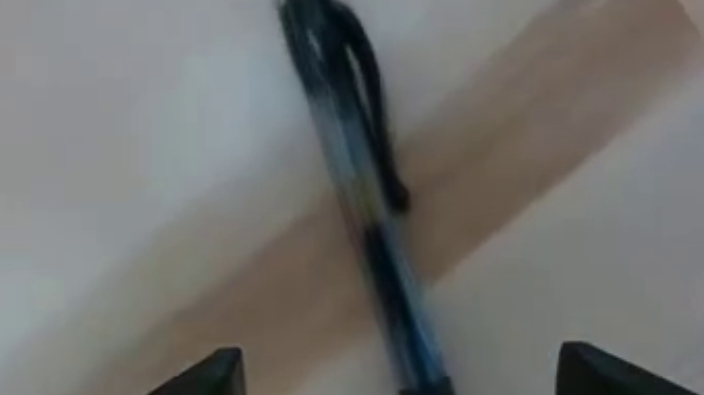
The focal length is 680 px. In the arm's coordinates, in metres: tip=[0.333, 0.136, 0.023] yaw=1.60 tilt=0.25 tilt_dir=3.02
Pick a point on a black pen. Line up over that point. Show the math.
Black pen: pixel (372, 252)
Spot straight below the gripper: (382, 338)
Error right in the picture: about -0.003 m
Error up in the picture: about 0.017 m
Picture right, in the arm's axes = (cos(yaw), sin(yaw)) = (cos(1.60), sin(1.60)) = (-0.029, 1.000)
Picture up, in the arm's axes = (-sin(yaw), cos(yaw)) = (-1.000, -0.029)
Move = error right * picture right + error up * picture up = -0.003 * (-0.029, 1.000) + 0.017 * (-1.000, -0.029) = (-0.017, -0.003) m
Goal = tip + move = (0.333, 0.136) + (-0.017, -0.003) = (0.316, 0.133) m
Length of the move = sqrt((-0.017)^2 + (-0.003)^2) = 0.017 m
Lined up already (within 0.02 m)? 0.017 < 0.02, so yes
